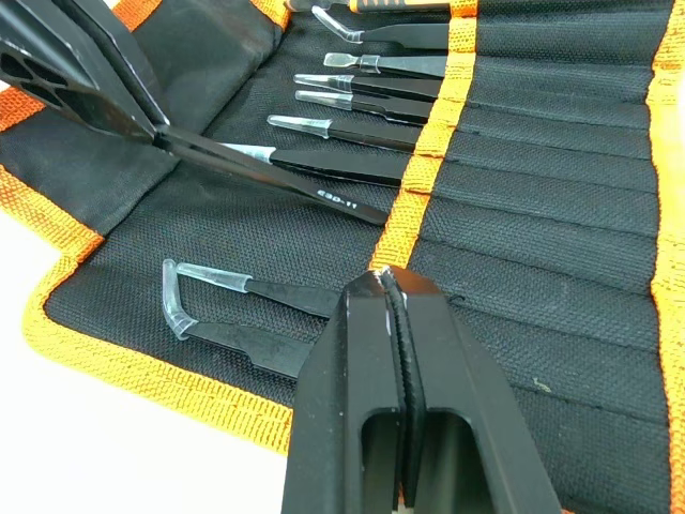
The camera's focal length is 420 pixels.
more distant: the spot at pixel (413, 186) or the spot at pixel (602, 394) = The spot at pixel (413, 186)
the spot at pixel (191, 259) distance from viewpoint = 122 mm
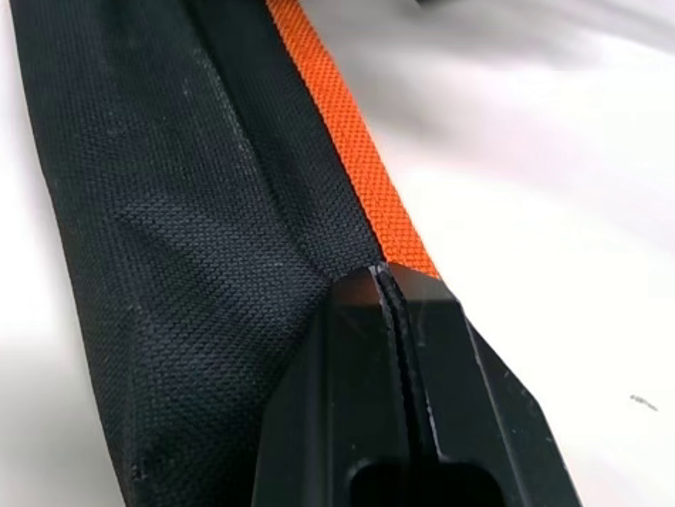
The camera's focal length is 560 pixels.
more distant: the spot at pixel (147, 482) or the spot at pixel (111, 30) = The spot at pixel (111, 30)
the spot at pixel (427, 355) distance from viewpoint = 66 mm
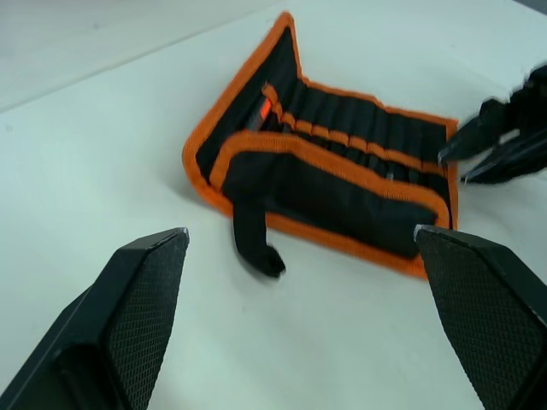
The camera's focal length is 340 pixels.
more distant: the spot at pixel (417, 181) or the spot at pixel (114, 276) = The spot at pixel (417, 181)
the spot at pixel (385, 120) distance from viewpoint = 291 mm
